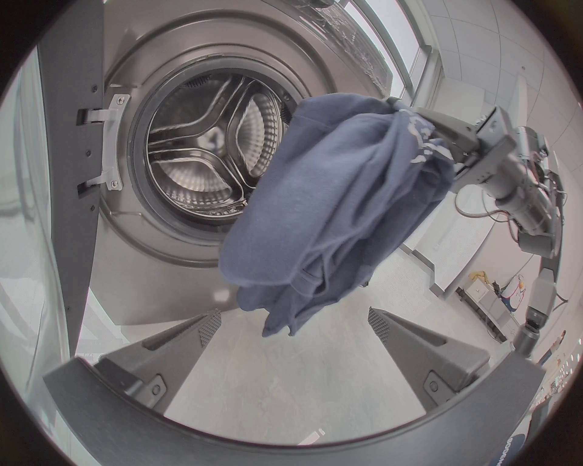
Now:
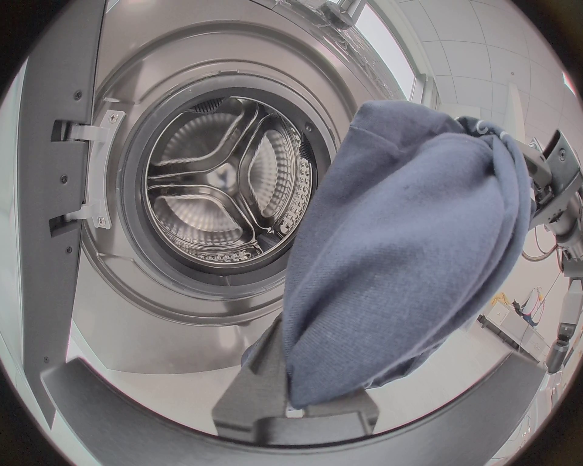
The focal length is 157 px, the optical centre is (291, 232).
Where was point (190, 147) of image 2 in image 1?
[180, 113]
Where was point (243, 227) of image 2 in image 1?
[233, 187]
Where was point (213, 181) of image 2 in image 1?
[203, 144]
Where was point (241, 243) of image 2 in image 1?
[231, 202]
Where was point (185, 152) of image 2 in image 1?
[175, 118]
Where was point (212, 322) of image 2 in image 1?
[207, 265]
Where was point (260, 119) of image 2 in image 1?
[247, 84]
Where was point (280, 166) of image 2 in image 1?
[267, 127]
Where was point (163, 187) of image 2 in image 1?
[155, 153]
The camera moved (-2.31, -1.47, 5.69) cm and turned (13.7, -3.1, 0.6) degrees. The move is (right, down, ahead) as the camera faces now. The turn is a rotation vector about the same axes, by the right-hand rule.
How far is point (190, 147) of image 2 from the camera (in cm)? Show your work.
In image 1: (180, 113)
Lens distortion: too large to triangulate
Depth by eye ≈ 35.1 cm
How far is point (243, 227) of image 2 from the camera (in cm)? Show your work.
In image 1: (233, 187)
Lens distortion: small
Without the rotation = (233, 187) rotated by (-13.7, 3.1, -0.6) degrees = (244, 227)
Shift in x = 244 - 243 = 1 px, too small to triangulate
Depth by eye ≈ 53.6 cm
